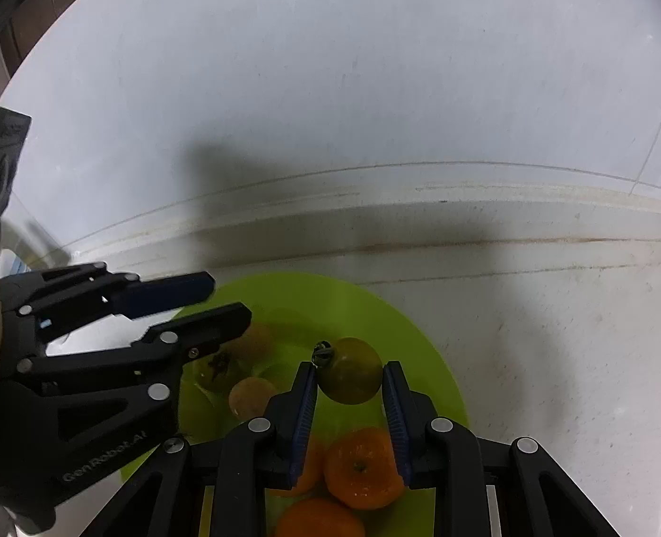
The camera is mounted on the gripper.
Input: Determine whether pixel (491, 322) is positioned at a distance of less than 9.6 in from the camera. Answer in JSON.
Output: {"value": true}
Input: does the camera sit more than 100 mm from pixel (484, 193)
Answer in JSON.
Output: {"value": true}
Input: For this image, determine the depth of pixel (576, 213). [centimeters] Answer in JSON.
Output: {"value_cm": 16.7}
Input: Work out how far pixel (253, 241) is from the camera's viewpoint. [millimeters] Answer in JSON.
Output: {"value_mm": 213}
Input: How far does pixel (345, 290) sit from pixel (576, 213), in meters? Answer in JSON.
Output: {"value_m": 0.192}
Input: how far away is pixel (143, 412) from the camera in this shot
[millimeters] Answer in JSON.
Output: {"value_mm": 63}
